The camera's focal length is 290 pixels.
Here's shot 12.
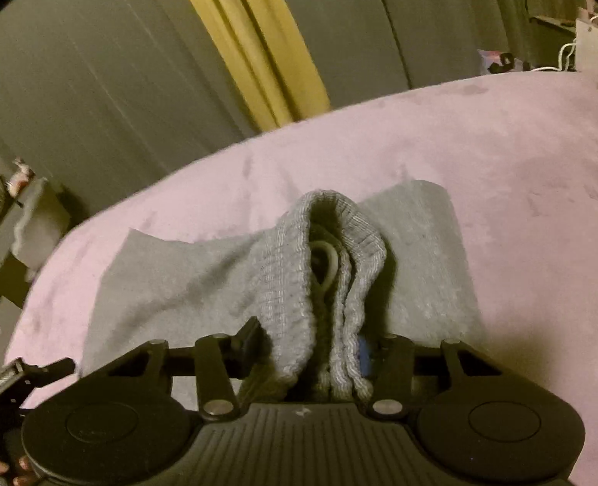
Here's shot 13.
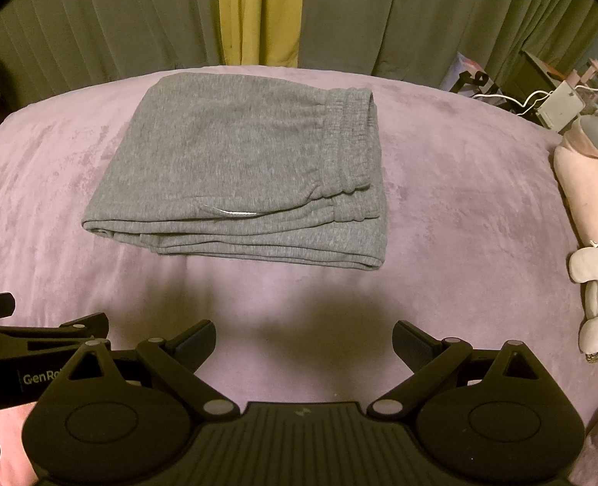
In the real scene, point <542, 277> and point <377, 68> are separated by 103 cm, point to point.
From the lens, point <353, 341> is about 27 cm away.
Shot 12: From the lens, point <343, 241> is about 16 cm away.
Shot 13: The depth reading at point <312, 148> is 30 cm.
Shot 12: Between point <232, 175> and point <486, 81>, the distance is 45 cm.
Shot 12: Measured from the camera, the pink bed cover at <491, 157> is 23 cm away.
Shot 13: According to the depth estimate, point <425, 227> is 32 cm from the camera.
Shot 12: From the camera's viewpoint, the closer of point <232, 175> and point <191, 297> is point <191, 297>.
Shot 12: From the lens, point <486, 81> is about 34 cm away.
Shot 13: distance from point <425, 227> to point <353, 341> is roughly 16 cm
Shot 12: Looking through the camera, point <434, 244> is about 17 cm away.
